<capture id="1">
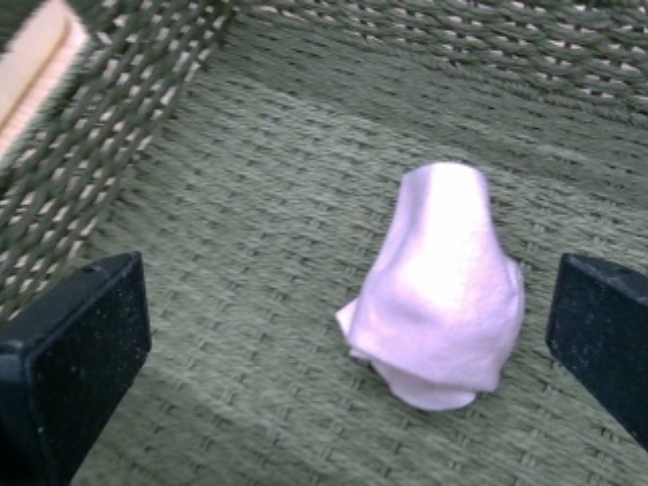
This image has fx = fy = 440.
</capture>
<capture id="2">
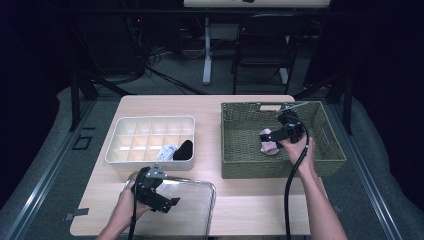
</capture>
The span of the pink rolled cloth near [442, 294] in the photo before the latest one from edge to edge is 6.1 cm.
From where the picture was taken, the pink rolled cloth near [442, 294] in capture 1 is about 15.7 cm away.
